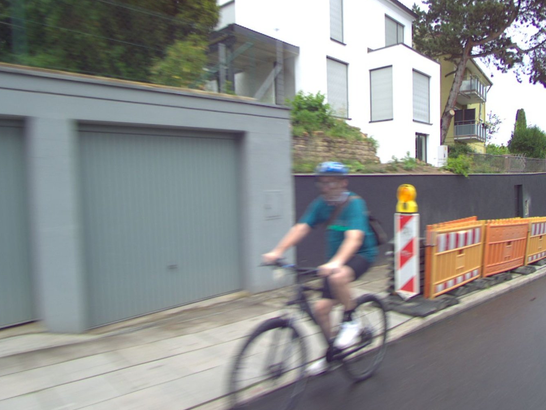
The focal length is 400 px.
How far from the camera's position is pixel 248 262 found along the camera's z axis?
6.50 metres

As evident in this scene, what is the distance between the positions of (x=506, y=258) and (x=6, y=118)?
8.22 m

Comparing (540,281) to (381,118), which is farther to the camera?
(381,118)

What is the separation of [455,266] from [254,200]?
3269 millimetres

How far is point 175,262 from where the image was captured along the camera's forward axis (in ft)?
18.9

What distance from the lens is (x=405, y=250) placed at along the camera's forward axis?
534cm

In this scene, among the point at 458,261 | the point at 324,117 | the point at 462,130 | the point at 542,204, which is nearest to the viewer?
the point at 458,261

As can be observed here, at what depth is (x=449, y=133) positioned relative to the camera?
2636 centimetres

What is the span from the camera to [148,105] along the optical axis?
514 centimetres

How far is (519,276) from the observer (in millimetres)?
7814

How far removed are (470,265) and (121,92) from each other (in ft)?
19.1

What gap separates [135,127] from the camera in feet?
17.5

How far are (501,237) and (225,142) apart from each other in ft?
17.5

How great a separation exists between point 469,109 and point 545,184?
994 centimetres

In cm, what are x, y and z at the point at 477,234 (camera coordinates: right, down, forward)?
(348, 48, 679)

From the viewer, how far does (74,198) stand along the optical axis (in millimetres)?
4870

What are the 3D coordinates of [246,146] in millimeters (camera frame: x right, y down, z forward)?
(-414, -887, 6323)

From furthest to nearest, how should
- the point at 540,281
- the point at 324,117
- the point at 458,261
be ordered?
the point at 324,117 → the point at 540,281 → the point at 458,261

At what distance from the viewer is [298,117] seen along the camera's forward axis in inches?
445

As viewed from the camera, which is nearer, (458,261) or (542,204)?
(458,261)

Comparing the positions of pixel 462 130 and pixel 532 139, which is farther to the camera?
pixel 462 130

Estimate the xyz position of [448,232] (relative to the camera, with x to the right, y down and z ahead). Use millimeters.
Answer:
(2564, 389, 5839)

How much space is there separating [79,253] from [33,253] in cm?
49
